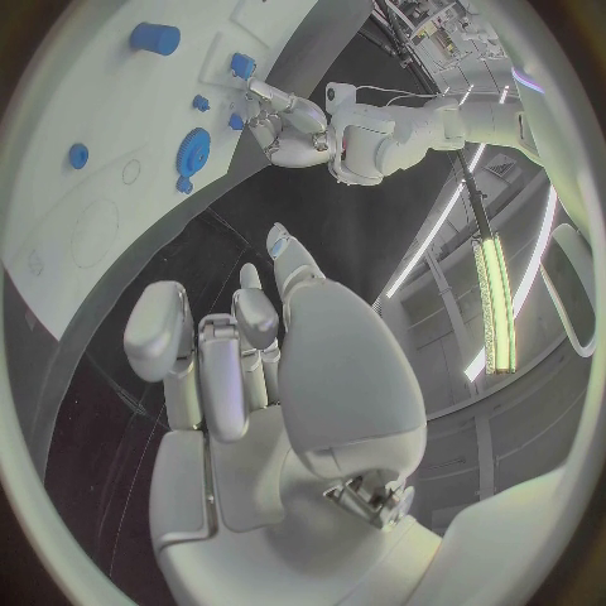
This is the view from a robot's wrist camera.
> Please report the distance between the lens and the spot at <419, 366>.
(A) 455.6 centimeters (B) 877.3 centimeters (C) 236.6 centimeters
(C) 236.6 centimeters
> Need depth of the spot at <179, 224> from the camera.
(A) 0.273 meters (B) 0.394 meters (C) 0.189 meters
(A) 0.273 meters
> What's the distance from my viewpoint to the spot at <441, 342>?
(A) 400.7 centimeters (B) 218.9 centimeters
(B) 218.9 centimeters
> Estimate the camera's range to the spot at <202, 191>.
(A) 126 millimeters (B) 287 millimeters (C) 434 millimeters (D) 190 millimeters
(B) 287 millimeters
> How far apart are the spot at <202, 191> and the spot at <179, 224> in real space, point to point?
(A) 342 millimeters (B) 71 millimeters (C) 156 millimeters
(B) 71 millimeters
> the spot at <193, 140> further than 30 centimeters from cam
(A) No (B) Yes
(A) No
